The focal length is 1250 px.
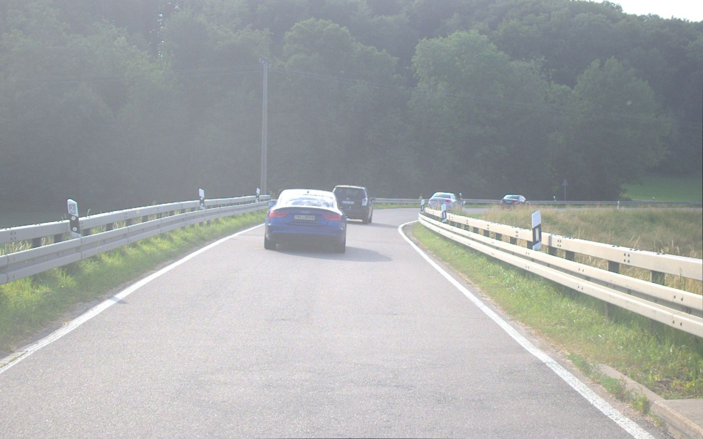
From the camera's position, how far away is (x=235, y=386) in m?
9.06

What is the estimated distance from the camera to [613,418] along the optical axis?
808 centimetres

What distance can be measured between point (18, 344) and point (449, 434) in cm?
512

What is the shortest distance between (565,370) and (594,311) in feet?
12.2

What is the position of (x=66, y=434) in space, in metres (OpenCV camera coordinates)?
(-1.65, 1.27, 7.33)

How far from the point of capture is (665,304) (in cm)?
1053

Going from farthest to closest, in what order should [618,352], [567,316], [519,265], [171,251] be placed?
[171,251] → [519,265] → [567,316] → [618,352]

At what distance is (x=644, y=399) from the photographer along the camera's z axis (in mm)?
8698

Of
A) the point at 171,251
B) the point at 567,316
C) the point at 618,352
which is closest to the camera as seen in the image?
the point at 618,352

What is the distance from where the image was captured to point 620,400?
8.94 m

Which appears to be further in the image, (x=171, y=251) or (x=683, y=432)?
(x=171, y=251)

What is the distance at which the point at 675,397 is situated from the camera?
26.9 ft

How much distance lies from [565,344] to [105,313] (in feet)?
16.4

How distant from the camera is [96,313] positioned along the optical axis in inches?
539

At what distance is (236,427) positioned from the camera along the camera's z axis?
761cm

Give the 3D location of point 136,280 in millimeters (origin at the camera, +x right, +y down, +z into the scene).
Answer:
(-2961, 895, 17438)

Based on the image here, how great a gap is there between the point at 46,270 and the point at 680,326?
27.3 ft

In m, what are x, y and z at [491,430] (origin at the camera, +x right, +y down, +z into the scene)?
(0.87, 1.30, 7.61)

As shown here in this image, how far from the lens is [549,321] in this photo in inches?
537

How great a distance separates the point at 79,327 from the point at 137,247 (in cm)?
906

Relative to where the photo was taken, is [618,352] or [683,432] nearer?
[683,432]

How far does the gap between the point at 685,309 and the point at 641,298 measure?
142 cm

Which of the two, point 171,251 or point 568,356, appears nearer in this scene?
point 568,356
